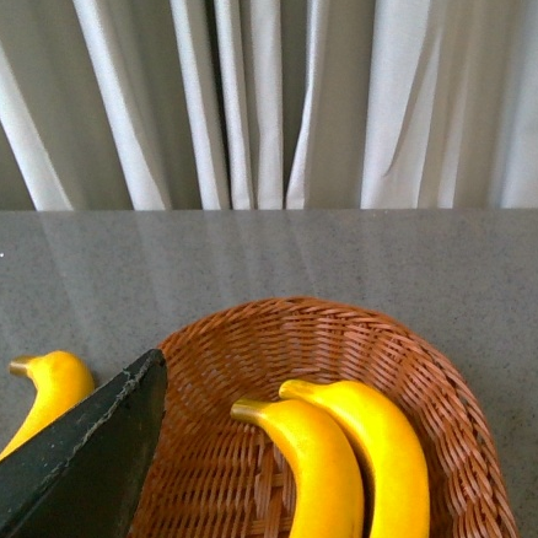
In which lateral direction, left or right, does the banana basket at [219, 487] sit relative to the gripper? left
In the gripper's frame of reference, is the banana basket at [219, 487] up or down from the jaws' axis, and how much? down by 21.9 cm
Please estimate how far the banana basket at [219, 487] lies ahead of the gripper tips along its pointing axis. 12.3 cm
